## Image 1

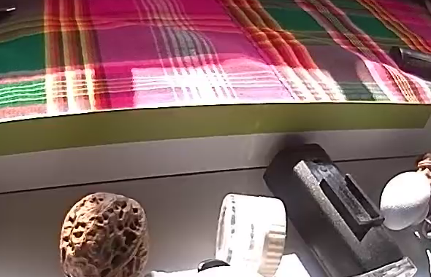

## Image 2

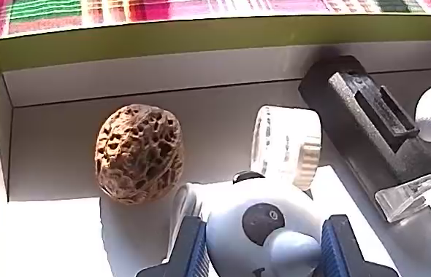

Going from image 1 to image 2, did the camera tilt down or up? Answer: down
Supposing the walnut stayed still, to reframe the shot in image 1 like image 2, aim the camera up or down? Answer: down
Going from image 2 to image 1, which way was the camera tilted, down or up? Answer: up
